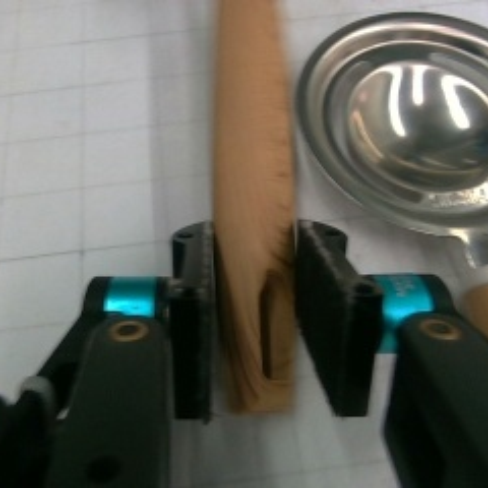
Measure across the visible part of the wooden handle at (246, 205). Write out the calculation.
Real size ≈ 1.6 cm
Edges: (214, 205), (293, 205)
Size in pixels = 293 − 214 = 79 px
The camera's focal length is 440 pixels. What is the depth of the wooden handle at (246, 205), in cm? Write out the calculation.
Distance = focal length × real size / size in pixels = 440 × 1.6 / 79 = 8.9 cm
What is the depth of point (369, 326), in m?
0.07
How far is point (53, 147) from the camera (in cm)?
13.4
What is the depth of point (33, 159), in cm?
13.3
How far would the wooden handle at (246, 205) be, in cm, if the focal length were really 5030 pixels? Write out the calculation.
Distance = focal length × real size / size in pixels = 5030 × 1.6 / 79 = 101.9 cm
